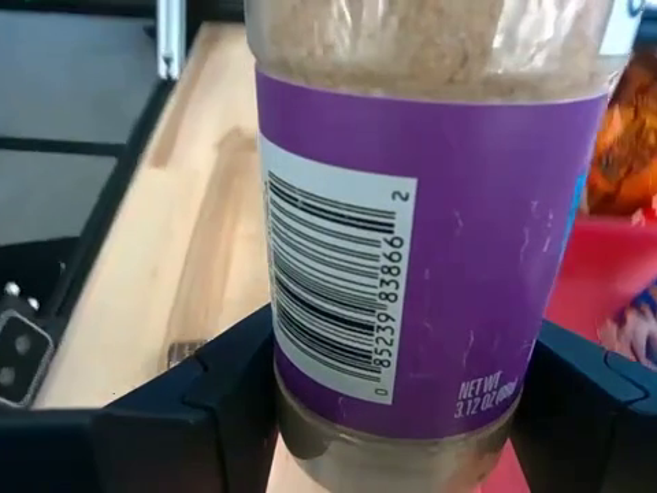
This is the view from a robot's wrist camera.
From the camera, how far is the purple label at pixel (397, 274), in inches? About 2.1 inches.
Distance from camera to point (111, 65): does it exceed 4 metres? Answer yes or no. No.
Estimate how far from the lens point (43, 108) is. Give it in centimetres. It's 168.0 centimetres away.
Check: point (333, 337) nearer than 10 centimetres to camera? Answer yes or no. Yes.
